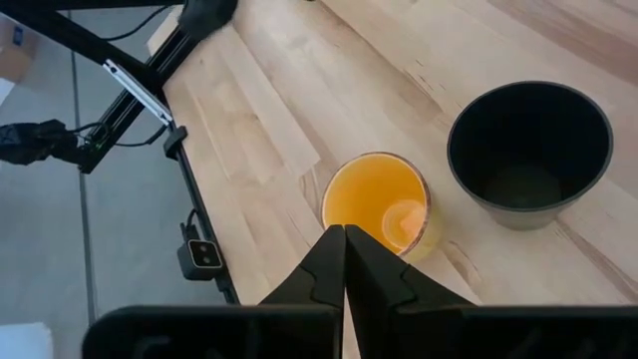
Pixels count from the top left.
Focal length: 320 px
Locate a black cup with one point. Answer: (528, 150)
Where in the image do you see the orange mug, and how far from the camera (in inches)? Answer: (379, 204), 12.7 inches
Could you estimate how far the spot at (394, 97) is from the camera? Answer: 14.9 inches
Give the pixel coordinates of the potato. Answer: I can't tell, because I don't see any potato.
